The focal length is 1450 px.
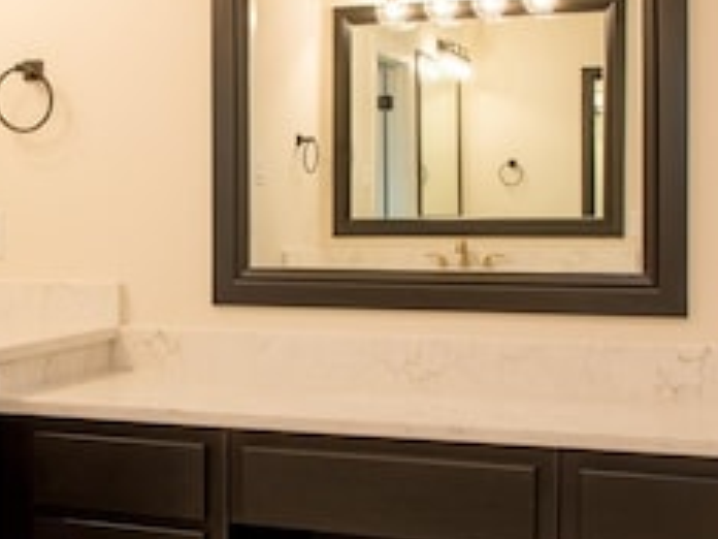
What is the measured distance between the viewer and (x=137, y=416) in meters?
2.70

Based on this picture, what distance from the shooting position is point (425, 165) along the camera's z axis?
3121 millimetres

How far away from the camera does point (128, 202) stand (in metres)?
3.29

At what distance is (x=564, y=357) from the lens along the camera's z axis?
9.97 feet

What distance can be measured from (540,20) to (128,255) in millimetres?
1037

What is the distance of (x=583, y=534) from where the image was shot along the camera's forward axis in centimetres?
254

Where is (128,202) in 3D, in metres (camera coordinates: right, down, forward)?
(-0.53, -0.15, 3.29)

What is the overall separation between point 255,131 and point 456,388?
71 cm

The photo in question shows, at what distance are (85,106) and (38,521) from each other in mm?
1031

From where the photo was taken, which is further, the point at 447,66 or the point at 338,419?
the point at 447,66

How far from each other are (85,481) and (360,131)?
98 centimetres

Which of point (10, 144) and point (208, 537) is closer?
point (208, 537)

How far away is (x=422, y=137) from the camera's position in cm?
312

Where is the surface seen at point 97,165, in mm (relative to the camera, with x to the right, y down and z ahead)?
(-604, -241, 3306)

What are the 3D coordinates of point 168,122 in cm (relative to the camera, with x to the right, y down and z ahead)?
(-43, -33, 326)

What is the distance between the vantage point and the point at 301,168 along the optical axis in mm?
3199

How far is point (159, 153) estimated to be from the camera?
3.27 metres

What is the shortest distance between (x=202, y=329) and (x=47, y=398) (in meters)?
0.55

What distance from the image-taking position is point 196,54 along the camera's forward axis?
3.24m

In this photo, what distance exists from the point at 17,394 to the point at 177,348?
54 cm
